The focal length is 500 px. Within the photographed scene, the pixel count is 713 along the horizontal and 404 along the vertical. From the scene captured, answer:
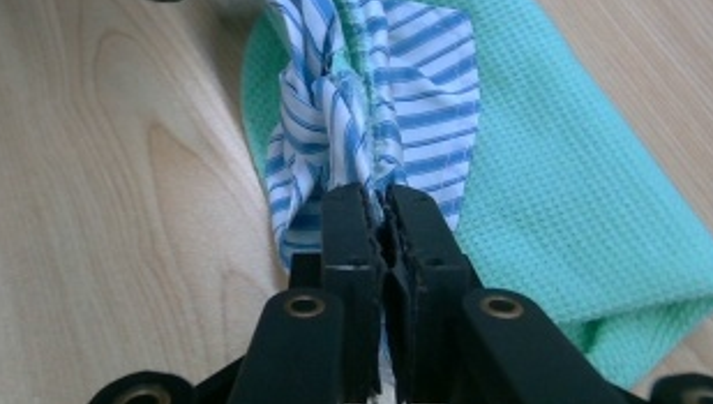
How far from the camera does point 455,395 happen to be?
0.075 m

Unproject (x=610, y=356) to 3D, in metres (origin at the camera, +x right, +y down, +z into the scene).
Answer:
(0.070, 0.042, 0.142)

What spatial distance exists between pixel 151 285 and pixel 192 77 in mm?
74

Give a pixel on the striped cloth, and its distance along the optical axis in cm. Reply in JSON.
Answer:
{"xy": [351, 68], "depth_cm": 11.2}

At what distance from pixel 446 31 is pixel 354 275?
0.389 feet

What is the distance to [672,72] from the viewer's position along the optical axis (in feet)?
0.662

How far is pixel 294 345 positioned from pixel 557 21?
7.51 inches

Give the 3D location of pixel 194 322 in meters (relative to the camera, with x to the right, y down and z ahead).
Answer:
(-0.046, 0.034, 0.141)

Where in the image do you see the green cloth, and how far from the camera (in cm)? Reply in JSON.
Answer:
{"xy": [559, 181], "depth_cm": 15.3}

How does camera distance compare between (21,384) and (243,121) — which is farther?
(243,121)

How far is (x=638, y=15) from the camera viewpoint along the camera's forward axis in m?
0.212

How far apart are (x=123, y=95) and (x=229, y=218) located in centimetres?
5.8

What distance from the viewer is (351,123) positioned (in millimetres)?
96

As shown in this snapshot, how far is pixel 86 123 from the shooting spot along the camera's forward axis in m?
0.160

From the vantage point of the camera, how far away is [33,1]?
17.5 cm

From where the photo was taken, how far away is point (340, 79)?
10.2cm

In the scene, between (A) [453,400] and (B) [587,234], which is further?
(B) [587,234]

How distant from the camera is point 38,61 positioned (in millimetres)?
166

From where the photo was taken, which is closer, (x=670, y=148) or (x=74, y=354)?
(x=74, y=354)
